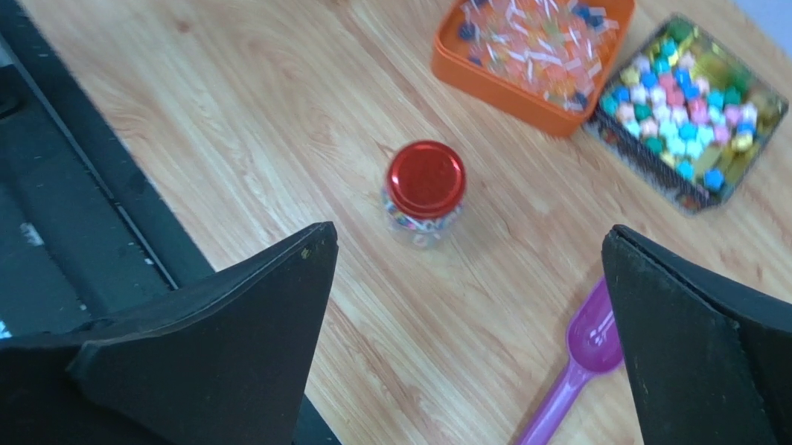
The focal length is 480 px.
Input: The red lid @ (x=426, y=169) — how wide is it in reality?
Output: 0.060m.
Input: closer to camera: the red lid @ (x=426, y=169) or the purple scoop @ (x=595, y=353)?
Output: The red lid.
